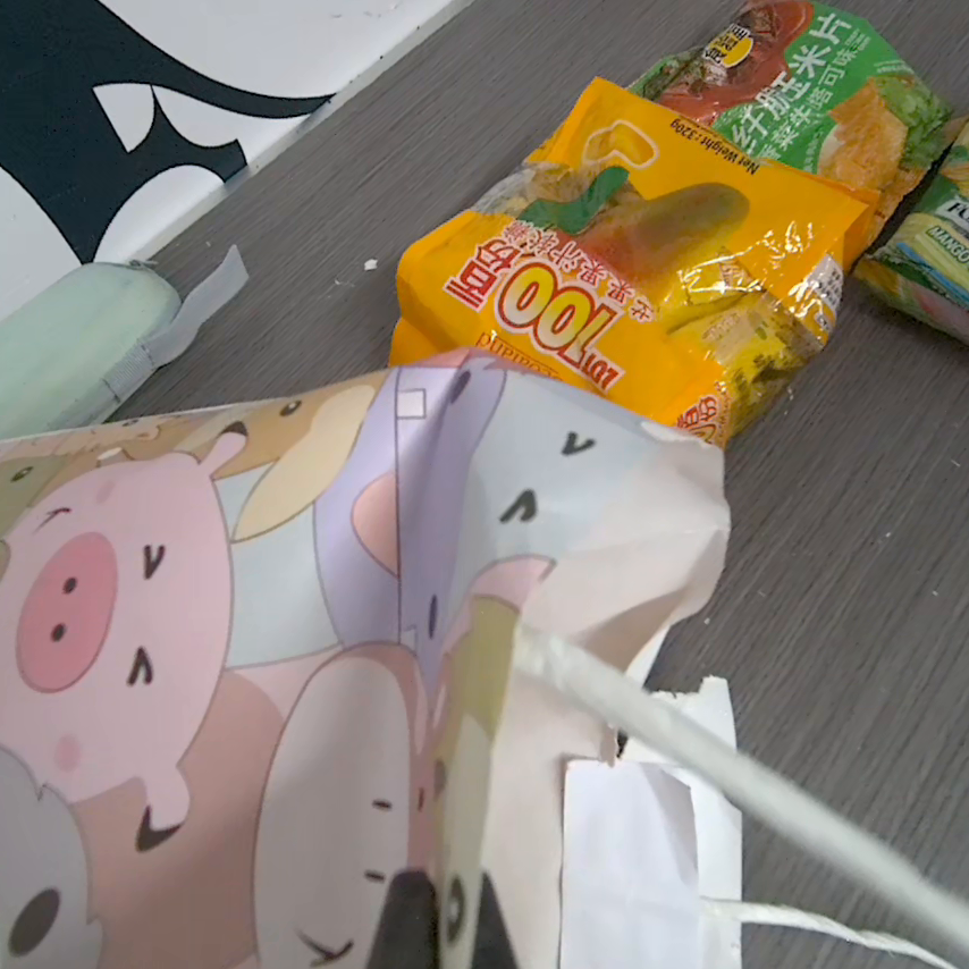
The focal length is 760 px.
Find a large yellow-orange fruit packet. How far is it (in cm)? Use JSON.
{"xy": [651, 257], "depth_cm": 29.9}
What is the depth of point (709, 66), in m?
0.380
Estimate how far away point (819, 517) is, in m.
0.303
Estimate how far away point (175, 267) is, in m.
0.414
